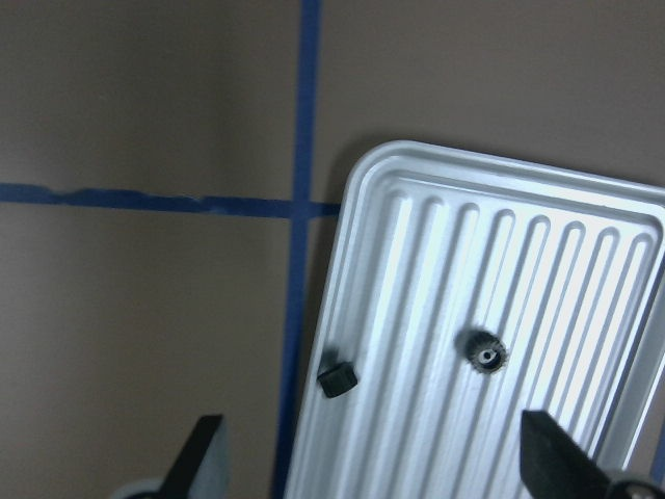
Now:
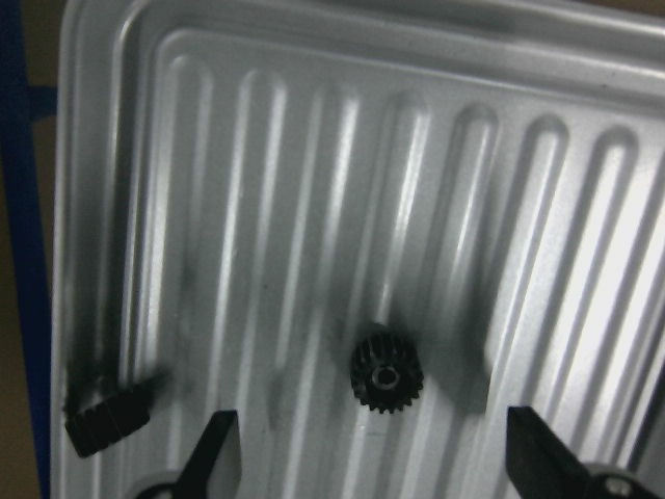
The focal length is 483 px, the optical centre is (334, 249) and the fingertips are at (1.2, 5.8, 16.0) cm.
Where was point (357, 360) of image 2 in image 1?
[472, 346]
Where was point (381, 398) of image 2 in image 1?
[483, 367]
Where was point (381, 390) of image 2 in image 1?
[483, 362]
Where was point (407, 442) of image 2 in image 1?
[491, 392]
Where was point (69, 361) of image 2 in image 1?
[324, 347]
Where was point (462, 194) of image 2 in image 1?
[530, 260]
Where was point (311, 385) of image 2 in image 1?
[442, 360]
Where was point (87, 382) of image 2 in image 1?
[329, 359]
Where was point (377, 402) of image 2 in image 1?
[480, 369]
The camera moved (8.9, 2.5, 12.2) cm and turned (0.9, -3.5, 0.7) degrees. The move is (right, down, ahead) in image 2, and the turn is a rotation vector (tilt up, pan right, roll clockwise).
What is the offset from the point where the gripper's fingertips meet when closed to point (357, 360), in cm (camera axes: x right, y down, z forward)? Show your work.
Match in image 1: (472, 346)
Lens distortion: small
Corrected for the turn = (472, 346) rotated by (-0.9, 3.5, -0.7) degrees = (506, 354)
Shift in x = 506 - 357 = 149 px
Pixels from centre = 506 - 334 = 172 px
Depth = (focal length * move right - pixels from centre * move ahead) / shift = (483 * 8.9 - 172 * 12.2) / 149 = (4298.7 - 2098.4) / 149 = 2200.3 / 149 = 14.8 cm
Right of the camera = (x - centre x) * depth / focal length = (357 - 334) * 14.8 / 483 = 0.7 cm
Down from the camera = (y - centre y) * depth / focal length = (360 - 249) * 14.8 / 483 = 3.4 cm
From the fingertips = (right, down, depth) - fingertips = (0.7, 3.4, 14.8) - (1.2, 5.8, 16.0) = (-0.5, -2.4, -1.2) cm
Between the fingers? no
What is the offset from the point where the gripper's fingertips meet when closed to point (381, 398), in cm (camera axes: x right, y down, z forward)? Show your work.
Match in image 1: (483, 367)
Lens distortion: small
Corrected for the turn = (483, 367) rotated by (-0.9, 3.5, -0.7) degrees = (518, 376)
Shift in x = 518 - 381 = 137 px
Pixels from centre = 518 - 334 = 184 px
Depth = (focal length * move right - pixels from centre * move ahead) / shift = (483 * 8.9 - 184 * 12.2) / 137 = (4298.7 - 2244.8) / 137 = 2053.9 / 137 = 15.0 cm
Right of the camera = (x - centre x) * depth / focal length = (381 - 334) * 15.0 / 483 = 1.5 cm
Down from the camera = (y - centre y) * depth / focal length = (398 - 249) * 15.0 / 483 = 4.6 cm
From the fingertips = (right, down, depth) - fingertips = (1.5, 4.6, 15.0) - (1.2, 5.8, 16.0) = (0.3, -1.2, -1.0) cm
Between the fingers? maybe
